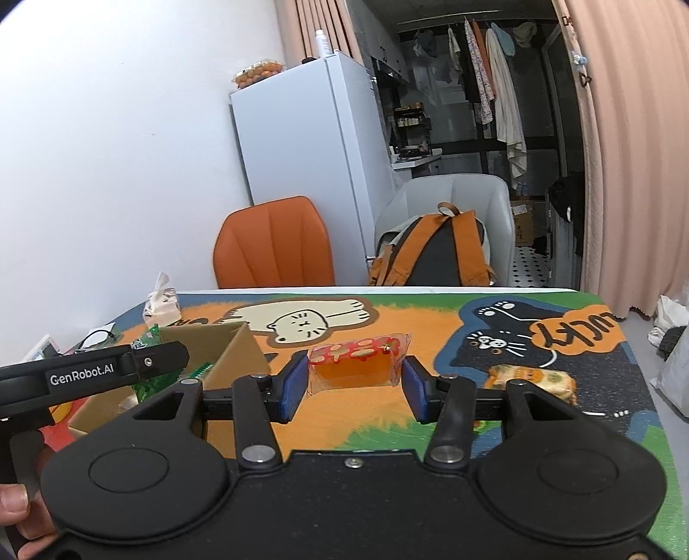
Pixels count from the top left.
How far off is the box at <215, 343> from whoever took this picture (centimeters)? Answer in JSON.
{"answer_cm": 37.3}

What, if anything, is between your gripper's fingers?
A small clear-wrapped package coloured red and orange is held between the fingertips.

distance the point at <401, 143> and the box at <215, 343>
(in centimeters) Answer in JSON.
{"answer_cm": 310.3}

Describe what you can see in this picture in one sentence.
A black gripper with blue fingertips is over a table with a colourful cartoon cover, with an open cardboard box on the left, another small package on the right, and chairs, a backpack, a tall white cabinet or fridge and hanging clothes behind.

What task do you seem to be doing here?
Picking up small packaged items, perhaps to box them.

